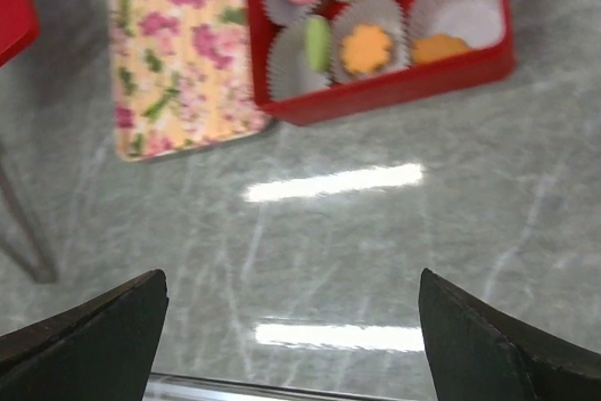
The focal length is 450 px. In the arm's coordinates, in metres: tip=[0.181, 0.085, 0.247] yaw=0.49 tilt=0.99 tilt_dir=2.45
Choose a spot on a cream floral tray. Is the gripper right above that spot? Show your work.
Cream floral tray: pixel (179, 34)
Going straight down, the gripper lands at: (450, 251)
Error right in the picture: about -0.286 m
Error up in the picture: about 0.231 m
Picture right, in the arm's axes = (cos(yaw), sin(yaw)) = (cos(0.49), sin(0.49)) = (0.882, 0.471)
Picture up, in the arm's axes = (-sin(yaw), cos(yaw)) = (-0.471, 0.882)
Move = error right * picture right + error up * picture up = -0.286 * (0.882, 0.471) + 0.231 * (-0.471, 0.882) = (-0.361, 0.069) m
Target = tip + move = (0.181, 0.085) + (-0.361, 0.069) = (-0.180, 0.154) m
Length of the move = sqrt((-0.361)^2 + 0.069^2) = 0.368 m
Lined up (within 0.02 m)? 0.368 >= 0.02, so no
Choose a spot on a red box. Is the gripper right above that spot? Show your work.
Red box: pixel (475, 68)
Going straight down, the gripper lands at: (450, 251)
Error right in the picture: about 0.026 m
Error up in the picture: about 0.131 m
Picture right, in the arm's axes = (cos(yaw), sin(yaw)) = (cos(0.49), sin(0.49)) = (0.882, 0.471)
Picture up, in the arm's axes = (-sin(yaw), cos(yaw)) = (-0.471, 0.882)
Move = error right * picture right + error up * picture up = 0.026 * (0.882, 0.471) + 0.131 * (-0.471, 0.882) = (-0.039, 0.128) m
Target = tip + move = (0.181, 0.085) + (-0.039, 0.128) = (0.142, 0.213) m
Length of the move = sqrt((-0.039)^2 + 0.128^2) = 0.134 m
Lined up (within 0.02 m)? 0.134 >= 0.02, so no
